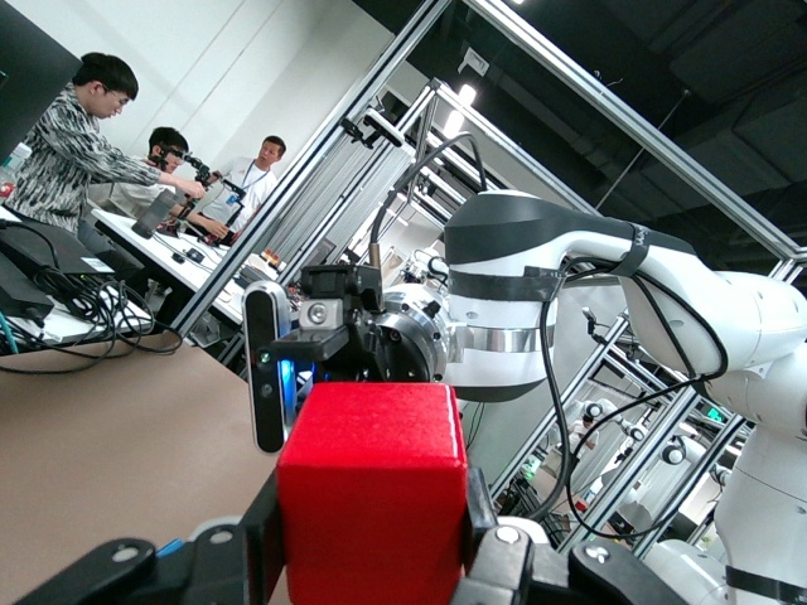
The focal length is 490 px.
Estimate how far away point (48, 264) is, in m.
0.943
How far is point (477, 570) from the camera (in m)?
0.098
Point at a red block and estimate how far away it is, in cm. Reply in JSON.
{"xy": [371, 465], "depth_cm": 13.0}
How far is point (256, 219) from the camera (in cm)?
119.6
